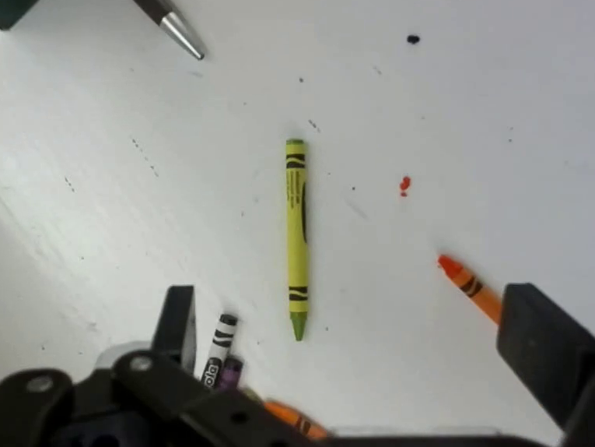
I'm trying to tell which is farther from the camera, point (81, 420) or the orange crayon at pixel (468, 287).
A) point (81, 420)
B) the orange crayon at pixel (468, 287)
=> B
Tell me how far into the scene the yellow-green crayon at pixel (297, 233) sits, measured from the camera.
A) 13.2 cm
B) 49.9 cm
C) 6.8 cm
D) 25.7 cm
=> D
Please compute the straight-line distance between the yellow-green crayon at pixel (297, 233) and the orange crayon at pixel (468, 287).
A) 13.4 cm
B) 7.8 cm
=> B
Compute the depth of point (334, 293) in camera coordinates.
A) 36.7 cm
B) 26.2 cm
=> B
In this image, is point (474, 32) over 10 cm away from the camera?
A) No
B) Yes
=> B
